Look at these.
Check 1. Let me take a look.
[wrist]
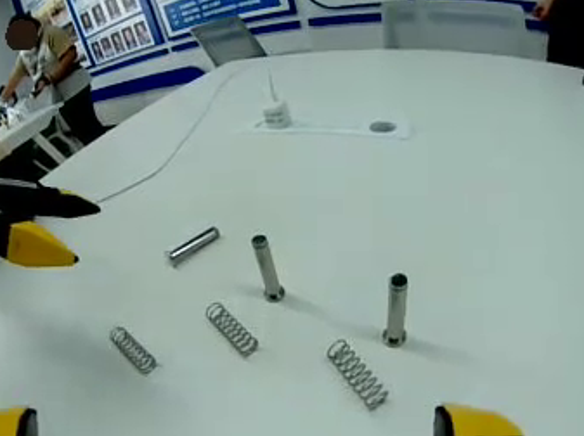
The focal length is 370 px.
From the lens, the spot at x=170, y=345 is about 0.263 meters away.
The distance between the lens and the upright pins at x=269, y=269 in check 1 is 0.268 meters.
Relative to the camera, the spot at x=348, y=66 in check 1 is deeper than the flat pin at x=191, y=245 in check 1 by 0.498 meters.
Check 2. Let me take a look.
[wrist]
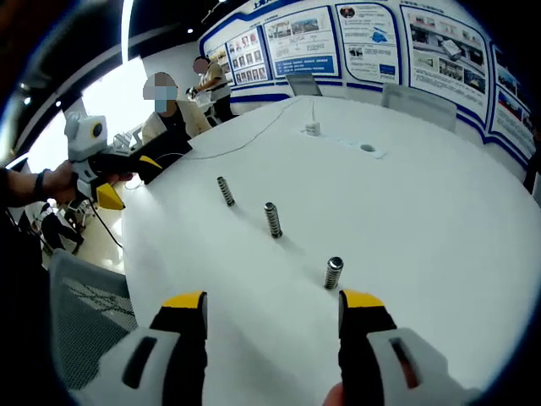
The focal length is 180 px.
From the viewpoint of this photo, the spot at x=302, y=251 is 0.228 meters away.
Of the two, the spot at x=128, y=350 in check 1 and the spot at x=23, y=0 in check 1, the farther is the spot at x=23, y=0 in check 1.
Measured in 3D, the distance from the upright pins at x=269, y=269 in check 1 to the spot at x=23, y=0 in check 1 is 4.976 meters.
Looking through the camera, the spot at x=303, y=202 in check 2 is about 0.294 meters away.
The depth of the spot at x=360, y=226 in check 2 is 0.237 meters.
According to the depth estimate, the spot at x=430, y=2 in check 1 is 0.849 meters from the camera.
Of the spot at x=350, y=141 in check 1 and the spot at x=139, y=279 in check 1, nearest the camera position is the spot at x=139, y=279 in check 1.
